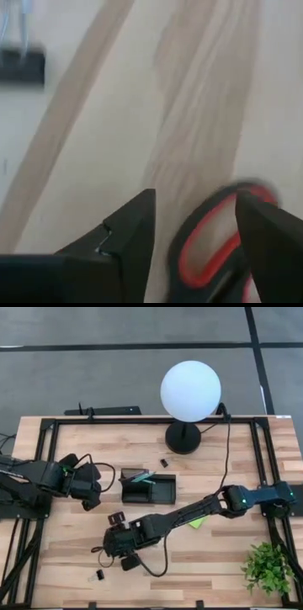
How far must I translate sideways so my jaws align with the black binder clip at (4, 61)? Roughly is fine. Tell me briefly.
Close to 92 millimetres to the left.
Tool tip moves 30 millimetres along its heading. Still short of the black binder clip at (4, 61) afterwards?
Yes.
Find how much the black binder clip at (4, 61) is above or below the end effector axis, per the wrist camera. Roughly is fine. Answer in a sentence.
I'd say 51 millimetres up.
